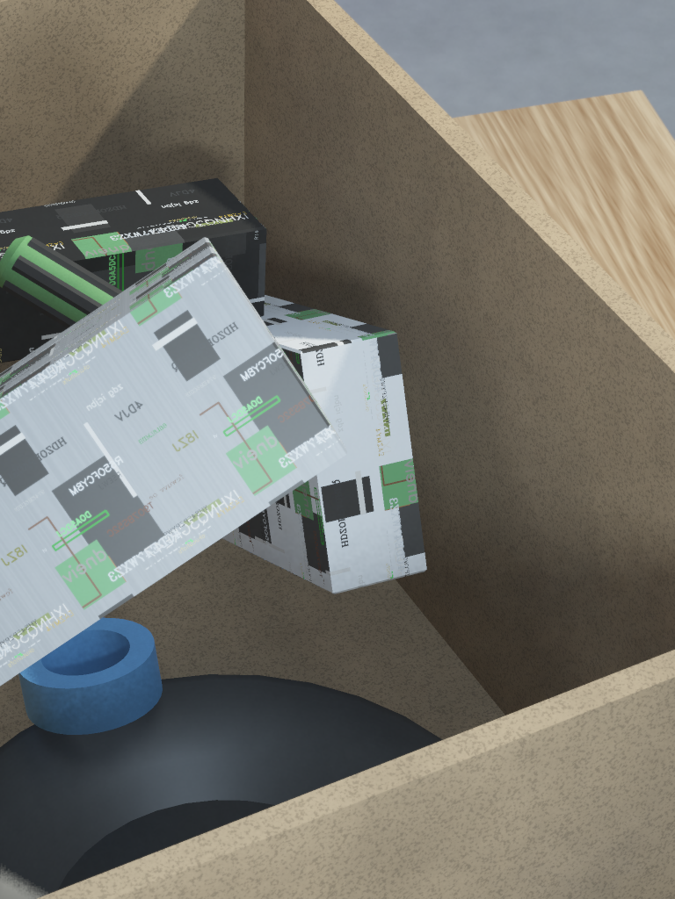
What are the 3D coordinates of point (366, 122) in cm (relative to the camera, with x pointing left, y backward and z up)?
(-1.0, -102.8, 11.5)

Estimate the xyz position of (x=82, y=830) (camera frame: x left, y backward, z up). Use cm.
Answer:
(8.9, -102.2, -13.3)

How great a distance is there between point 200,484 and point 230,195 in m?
0.26

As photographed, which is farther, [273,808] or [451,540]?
[451,540]

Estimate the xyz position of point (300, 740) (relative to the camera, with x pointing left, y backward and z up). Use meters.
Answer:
(0.013, -1.047, -0.104)

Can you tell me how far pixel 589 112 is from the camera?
1383mm

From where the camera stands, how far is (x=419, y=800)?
765mm

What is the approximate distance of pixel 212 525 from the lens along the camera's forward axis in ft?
2.67

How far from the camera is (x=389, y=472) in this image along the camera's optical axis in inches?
39.14

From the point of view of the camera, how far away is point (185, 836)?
1024 millimetres

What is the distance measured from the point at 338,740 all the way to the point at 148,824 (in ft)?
0.24

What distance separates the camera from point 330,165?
1.07m

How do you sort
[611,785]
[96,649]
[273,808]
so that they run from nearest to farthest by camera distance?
[273,808]
[611,785]
[96,649]

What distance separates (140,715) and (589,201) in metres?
0.41

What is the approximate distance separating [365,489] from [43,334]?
124mm

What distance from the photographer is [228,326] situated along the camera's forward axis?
0.81 meters

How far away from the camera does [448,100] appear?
2.55 metres

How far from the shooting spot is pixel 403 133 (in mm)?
1004

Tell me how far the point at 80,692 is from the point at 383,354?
161 mm

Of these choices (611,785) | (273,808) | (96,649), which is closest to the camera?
(273,808)

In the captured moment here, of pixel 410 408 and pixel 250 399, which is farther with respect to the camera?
pixel 410 408

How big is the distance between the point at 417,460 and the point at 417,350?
4.9 centimetres
